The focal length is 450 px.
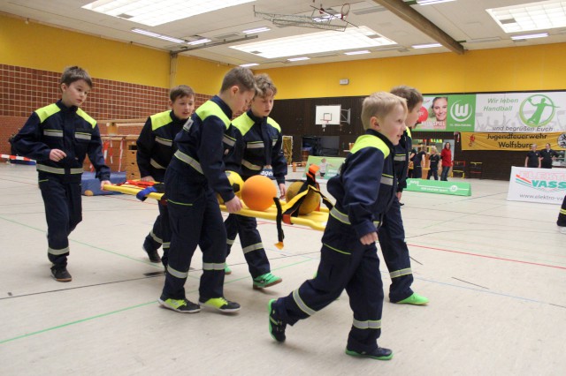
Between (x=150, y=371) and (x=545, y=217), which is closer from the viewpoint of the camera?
(x=150, y=371)

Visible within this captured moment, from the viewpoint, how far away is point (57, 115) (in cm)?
390

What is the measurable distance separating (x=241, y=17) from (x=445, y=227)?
1335cm

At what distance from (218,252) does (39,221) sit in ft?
14.1

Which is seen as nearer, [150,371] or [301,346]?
[150,371]

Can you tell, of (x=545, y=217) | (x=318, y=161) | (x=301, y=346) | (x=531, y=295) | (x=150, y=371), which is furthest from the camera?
(x=318, y=161)

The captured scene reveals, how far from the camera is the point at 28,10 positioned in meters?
17.5

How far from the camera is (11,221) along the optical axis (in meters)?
6.20

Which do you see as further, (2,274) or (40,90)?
(40,90)

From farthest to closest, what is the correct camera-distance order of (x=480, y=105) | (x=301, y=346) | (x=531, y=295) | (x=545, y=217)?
(x=480, y=105) > (x=545, y=217) > (x=531, y=295) > (x=301, y=346)

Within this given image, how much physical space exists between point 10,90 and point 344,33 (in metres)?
14.3

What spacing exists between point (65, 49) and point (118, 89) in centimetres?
285

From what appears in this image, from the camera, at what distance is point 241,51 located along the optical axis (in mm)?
23922

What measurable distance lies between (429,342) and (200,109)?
2150 mm

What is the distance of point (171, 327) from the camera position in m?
2.89

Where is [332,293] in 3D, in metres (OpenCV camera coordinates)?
(0.29, 0.61, 2.57)

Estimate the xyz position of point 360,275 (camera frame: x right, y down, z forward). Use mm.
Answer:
(452, 514, 2600)

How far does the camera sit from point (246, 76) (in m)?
3.18

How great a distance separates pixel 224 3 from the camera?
53.0ft

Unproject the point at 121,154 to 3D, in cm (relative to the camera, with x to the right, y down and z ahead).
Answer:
(-452, -95, 1246)

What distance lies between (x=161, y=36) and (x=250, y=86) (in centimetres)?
1954

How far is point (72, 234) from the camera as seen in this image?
557 cm

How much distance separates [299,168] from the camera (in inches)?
997
